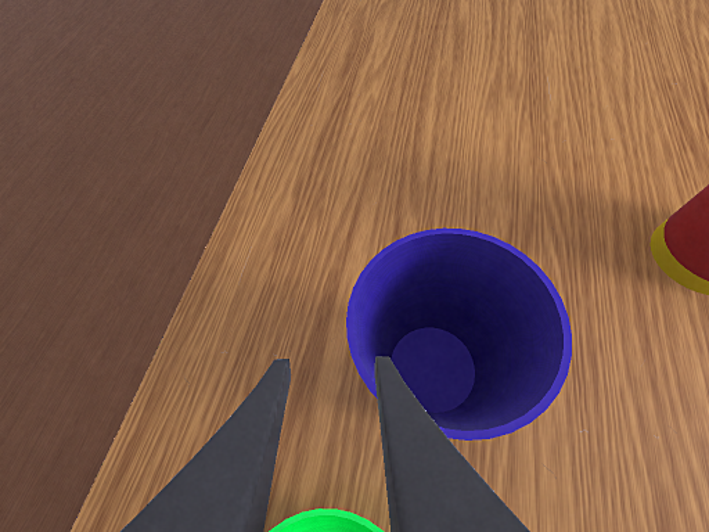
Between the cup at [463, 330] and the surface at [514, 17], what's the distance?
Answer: The surface at [514, 17] lies at a distance from the cup at [463, 330] of about 41.0 centimetres.
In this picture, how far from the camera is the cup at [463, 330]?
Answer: The distance between the camera and the cup at [463, 330] comes out to 22.6 centimetres.
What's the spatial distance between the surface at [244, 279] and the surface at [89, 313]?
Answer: The segment joining the surface at [244, 279] and the surface at [89, 313] has a length of 126.7 centimetres.
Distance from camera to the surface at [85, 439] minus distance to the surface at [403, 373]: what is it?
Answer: The surface at [85, 439] sits deeper in the scene than the surface at [403, 373], by 77.7 centimetres.
